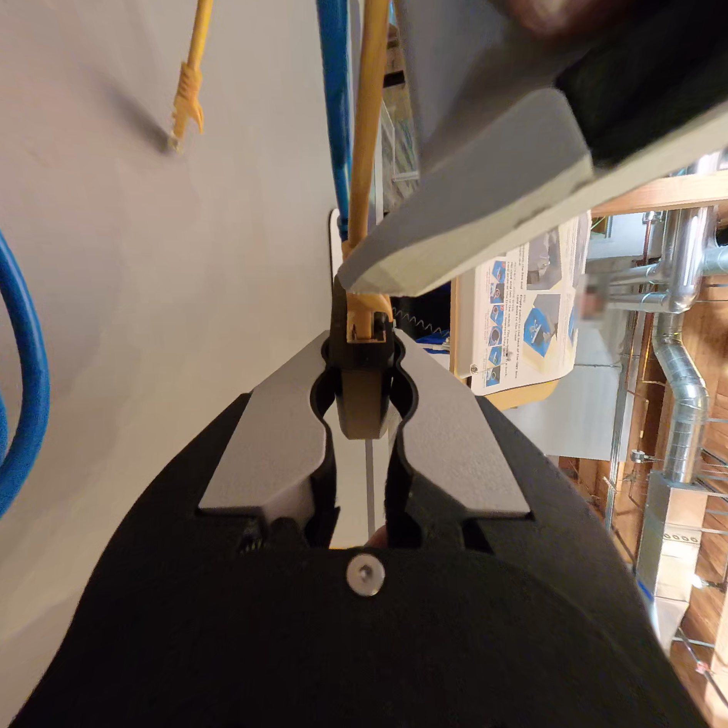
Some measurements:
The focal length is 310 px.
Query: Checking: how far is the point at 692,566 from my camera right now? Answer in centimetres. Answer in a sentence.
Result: Looking through the camera, the point at 692,566 is about 278.8cm away.
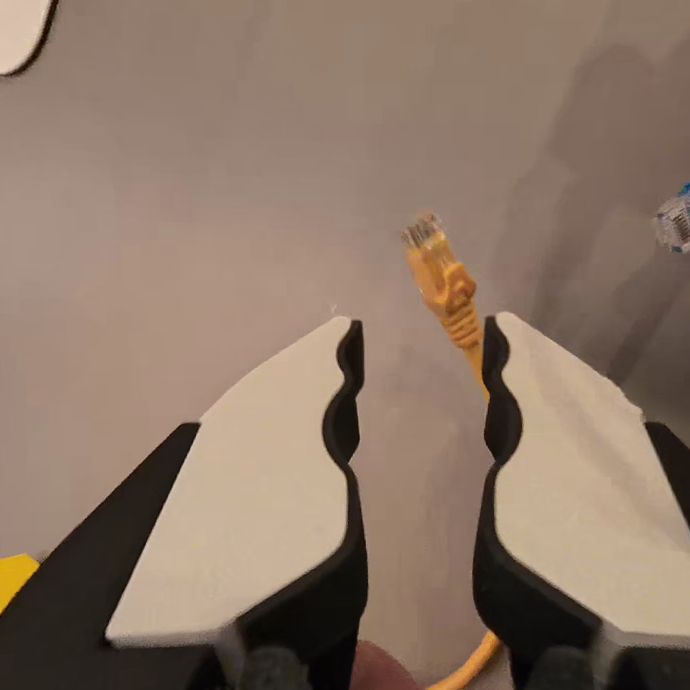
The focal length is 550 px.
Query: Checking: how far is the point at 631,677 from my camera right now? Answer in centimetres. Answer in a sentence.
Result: Looking through the camera, the point at 631,677 is about 5.5cm away.
